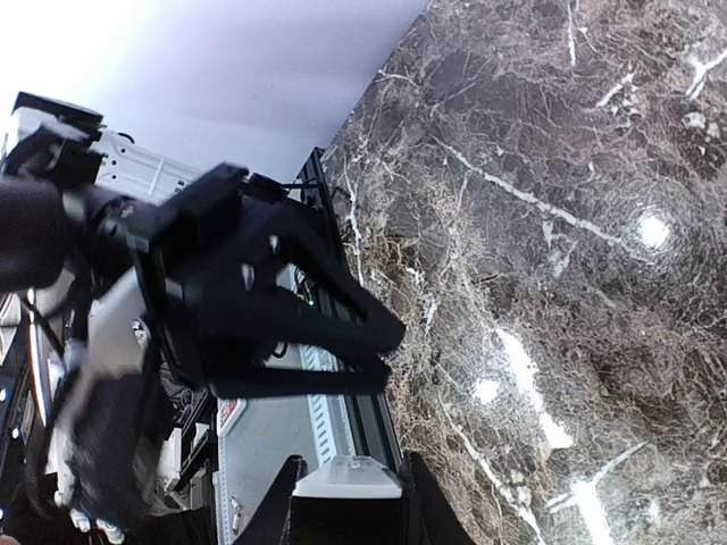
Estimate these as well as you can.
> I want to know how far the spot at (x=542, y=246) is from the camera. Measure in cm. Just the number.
24.9
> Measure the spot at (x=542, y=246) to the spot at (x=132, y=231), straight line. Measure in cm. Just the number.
24.5
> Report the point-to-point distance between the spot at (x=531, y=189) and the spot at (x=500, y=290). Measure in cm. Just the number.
8.1
